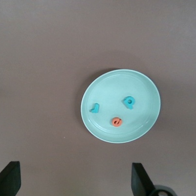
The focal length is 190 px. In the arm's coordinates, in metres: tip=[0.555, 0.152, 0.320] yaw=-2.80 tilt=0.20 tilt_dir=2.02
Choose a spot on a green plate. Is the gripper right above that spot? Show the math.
Green plate: pixel (143, 90)
Going straight down, the gripper lands at: (81, 81)
Gap right in the image ≈ 0.153 m
Gap up in the image ≈ -0.023 m
Image right, in the arm's axes = (cos(yaw), sin(yaw)) = (cos(-2.80), sin(-2.80)) = (-0.942, -0.335)
Image up, in the arm's axes = (-sin(yaw), cos(yaw)) = (0.335, -0.942)
Move = gap right × image right + gap up × image up = 0.153 × (-0.942, -0.335) + (-0.023) × (0.335, -0.942) = (-0.152, -0.030) m
Target = tip + move = (0.555, 0.152) + (-0.152, -0.030) = (0.403, 0.122) m
Distance to move = √((-0.152)² + (-0.030)²) = 0.155 m
Lined up (within 0.02 m)? 0.155 ≥ 0.02, so no
